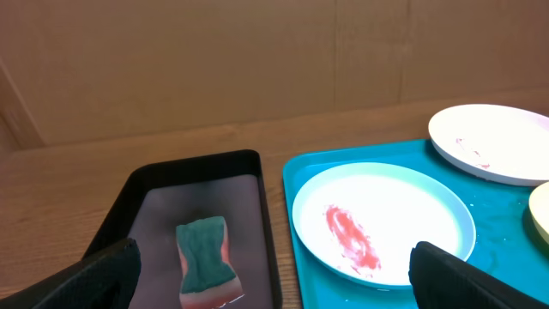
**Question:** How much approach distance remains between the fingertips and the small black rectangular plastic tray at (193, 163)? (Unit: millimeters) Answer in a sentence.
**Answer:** The forward offset of the small black rectangular plastic tray at (193, 163) from the gripper's fingertips along the gripper's pointing direction is 292 mm.

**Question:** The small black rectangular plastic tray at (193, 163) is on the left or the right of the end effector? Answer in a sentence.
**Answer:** For alignment with the small black rectangular plastic tray at (193, 163), the direction of travel is left.

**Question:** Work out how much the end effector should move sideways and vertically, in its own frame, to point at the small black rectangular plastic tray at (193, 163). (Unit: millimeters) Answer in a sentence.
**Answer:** To line the gripper up with the small black rectangular plastic tray at (193, 163) in its own frame, it should move 121 mm left and 119 mm down.

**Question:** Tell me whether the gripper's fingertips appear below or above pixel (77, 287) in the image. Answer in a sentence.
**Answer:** The gripper's fingertips appear above pixel (77, 287) in the image.

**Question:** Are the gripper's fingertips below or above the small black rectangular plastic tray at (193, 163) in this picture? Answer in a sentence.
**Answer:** In the picture, the gripper's fingertips are below the small black rectangular plastic tray at (193, 163).

